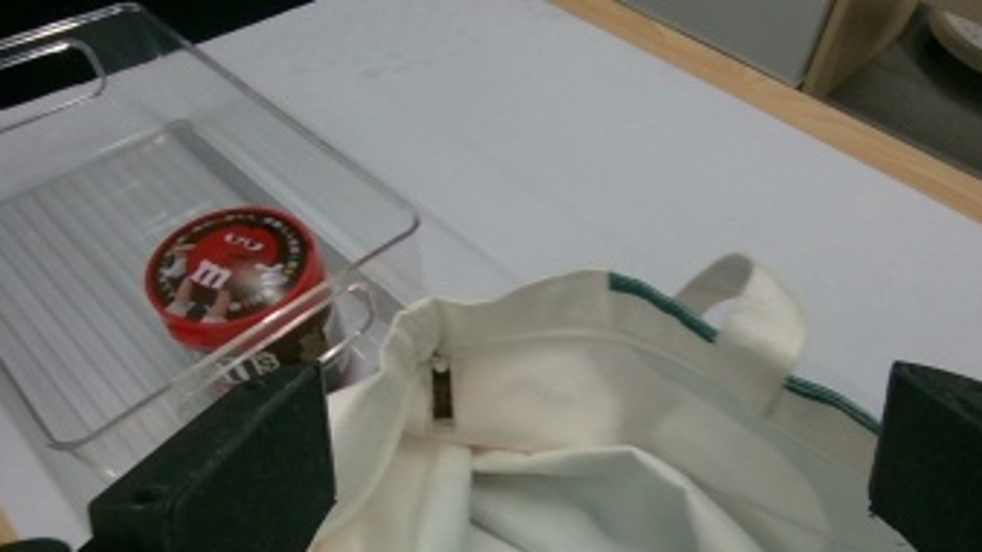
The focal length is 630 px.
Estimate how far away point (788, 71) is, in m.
1.44
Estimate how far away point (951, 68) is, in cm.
162.6
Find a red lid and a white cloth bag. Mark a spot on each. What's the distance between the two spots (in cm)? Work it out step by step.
Red lid: pixel (233, 265), depth ≈ 24.2 cm
White cloth bag: pixel (605, 538), depth ≈ 24.9 cm
Offset across the image ≈ 17.9 cm
Depth offset = 24.9 - 24.2 = 0.7 cm
Total distance = √(offset across the image² + depth offset²) = √(17.9² + 0.7²) = 17.9 cm
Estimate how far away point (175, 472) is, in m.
0.06
